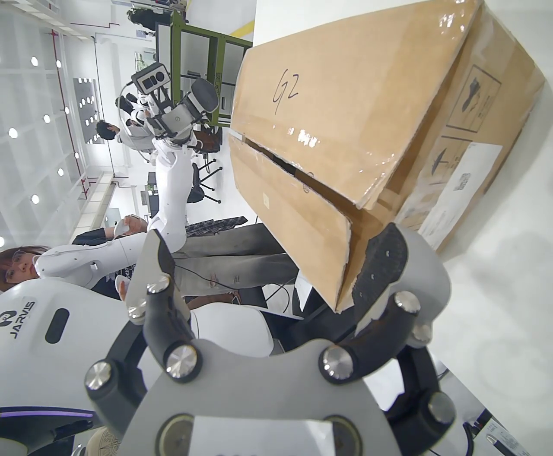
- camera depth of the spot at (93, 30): 4.21 meters.
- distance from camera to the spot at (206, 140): 2.72 meters.
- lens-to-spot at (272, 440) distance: 0.04 meters.
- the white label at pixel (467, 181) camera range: 0.17 meters.
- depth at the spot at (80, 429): 0.31 meters.
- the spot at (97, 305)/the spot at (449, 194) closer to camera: The spot at (449, 194).
